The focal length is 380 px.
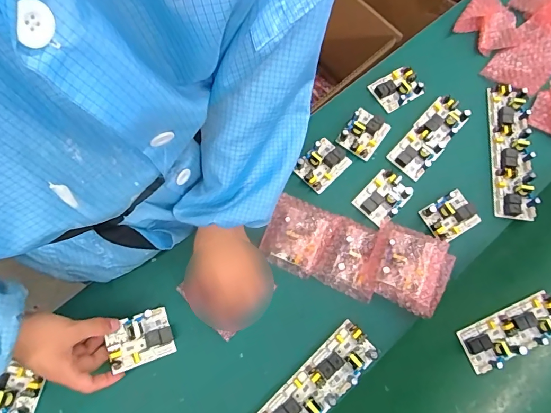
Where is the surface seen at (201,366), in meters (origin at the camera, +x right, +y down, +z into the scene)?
(-0.102, 0.219, 0.522)

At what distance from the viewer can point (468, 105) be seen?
653 mm

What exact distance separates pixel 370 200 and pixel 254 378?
30.8 centimetres

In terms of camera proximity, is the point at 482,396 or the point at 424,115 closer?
the point at 482,396

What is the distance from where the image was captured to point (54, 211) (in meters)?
0.272

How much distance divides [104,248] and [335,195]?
0.343m

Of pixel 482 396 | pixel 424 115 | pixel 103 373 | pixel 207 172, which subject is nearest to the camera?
pixel 207 172

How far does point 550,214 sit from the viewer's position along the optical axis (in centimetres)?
61.5

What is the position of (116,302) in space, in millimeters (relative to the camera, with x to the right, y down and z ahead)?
(-220, 133, 531)

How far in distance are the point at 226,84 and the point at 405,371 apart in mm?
462

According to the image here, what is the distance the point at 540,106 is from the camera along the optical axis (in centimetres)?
66.2

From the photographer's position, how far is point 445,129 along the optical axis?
0.638m

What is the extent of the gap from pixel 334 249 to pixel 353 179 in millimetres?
134

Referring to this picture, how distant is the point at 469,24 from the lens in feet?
2.297

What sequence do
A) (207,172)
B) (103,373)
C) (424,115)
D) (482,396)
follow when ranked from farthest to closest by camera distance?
(424,115)
(482,396)
(103,373)
(207,172)

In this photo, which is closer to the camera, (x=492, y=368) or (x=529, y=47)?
(x=492, y=368)

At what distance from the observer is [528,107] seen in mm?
650

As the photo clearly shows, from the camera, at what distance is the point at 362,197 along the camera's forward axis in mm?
591

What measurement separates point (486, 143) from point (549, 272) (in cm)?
23.1

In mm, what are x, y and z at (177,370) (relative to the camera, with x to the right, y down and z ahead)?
(-133, 223, 518)

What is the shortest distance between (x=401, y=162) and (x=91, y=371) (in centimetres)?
52.9

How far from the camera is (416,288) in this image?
50.9 centimetres
